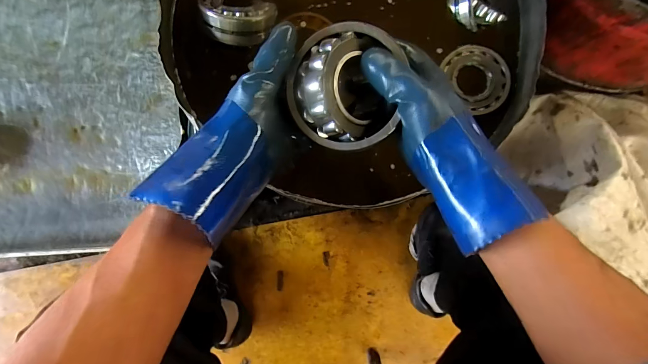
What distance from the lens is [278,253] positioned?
0.801 m

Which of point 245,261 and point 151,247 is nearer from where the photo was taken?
point 151,247

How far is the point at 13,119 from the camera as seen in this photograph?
2.285 ft

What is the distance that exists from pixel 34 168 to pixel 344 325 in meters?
0.812

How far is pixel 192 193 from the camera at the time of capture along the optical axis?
9.51 inches

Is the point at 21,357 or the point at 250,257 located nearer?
the point at 21,357

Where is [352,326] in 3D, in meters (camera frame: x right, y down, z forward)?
(0.074, 0.373, 0.802)

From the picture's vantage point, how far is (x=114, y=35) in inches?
27.30

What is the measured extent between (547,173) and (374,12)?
0.554 metres

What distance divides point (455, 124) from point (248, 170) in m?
0.183

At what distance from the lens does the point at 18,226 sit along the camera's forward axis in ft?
2.242

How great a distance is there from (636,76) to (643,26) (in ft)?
0.603

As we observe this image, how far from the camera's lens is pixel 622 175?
50.1 cm

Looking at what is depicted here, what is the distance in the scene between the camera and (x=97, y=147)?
2.274 ft

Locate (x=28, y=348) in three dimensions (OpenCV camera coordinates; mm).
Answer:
(-204, 115, 215)

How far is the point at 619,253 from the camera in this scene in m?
0.503

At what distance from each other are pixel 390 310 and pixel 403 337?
8.4 cm

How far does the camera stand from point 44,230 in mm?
693

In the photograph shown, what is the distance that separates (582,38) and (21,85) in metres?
1.140

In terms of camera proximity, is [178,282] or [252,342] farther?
[252,342]

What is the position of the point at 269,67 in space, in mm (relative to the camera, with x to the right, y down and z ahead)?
(-48, -99, 271)
